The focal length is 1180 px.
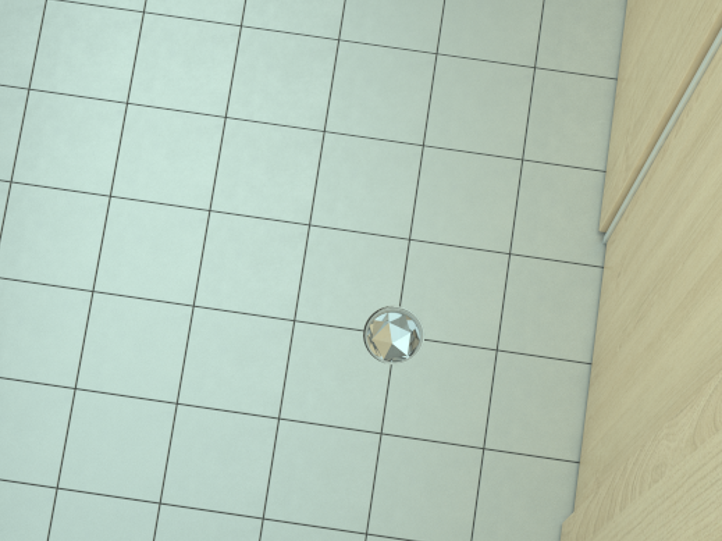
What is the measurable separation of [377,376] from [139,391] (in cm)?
75

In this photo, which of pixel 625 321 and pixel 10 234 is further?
pixel 10 234

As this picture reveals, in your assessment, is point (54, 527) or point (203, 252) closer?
point (54, 527)

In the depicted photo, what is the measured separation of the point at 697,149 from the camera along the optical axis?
3.05 metres

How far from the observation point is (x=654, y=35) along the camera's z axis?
12.2 ft

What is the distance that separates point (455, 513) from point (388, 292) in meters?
0.74

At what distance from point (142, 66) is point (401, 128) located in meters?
0.87

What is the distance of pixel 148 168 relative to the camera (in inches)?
159

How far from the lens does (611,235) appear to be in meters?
3.93

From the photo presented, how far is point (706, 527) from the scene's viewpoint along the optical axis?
2.20 metres

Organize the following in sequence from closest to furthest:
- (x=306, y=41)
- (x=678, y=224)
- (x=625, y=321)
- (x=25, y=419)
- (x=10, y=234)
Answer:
(x=678, y=224) → (x=625, y=321) → (x=25, y=419) → (x=10, y=234) → (x=306, y=41)

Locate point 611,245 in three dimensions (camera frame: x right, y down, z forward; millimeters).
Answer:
(777, -63, 3896)

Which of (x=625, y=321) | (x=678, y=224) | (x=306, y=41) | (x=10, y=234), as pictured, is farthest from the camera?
(x=306, y=41)

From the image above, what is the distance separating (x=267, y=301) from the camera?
387 cm

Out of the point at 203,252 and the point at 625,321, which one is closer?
the point at 625,321

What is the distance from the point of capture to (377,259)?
3.94 metres

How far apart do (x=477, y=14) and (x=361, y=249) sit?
0.90 m

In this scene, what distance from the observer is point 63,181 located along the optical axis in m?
4.00

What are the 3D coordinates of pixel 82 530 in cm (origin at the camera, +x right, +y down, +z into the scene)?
(-85, 77, 354)

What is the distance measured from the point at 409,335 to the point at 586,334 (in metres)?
0.56

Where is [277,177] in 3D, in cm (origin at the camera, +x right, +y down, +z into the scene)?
(-27, -28, 404)

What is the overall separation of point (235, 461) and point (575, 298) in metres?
1.20

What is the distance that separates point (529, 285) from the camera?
12.9 ft
